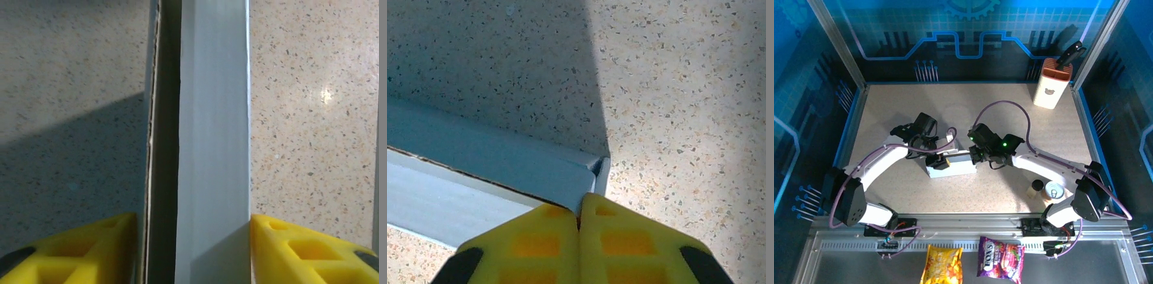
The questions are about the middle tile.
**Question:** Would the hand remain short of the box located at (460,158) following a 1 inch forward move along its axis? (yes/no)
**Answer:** no

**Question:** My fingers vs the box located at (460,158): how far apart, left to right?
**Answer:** left 3.8 centimeters

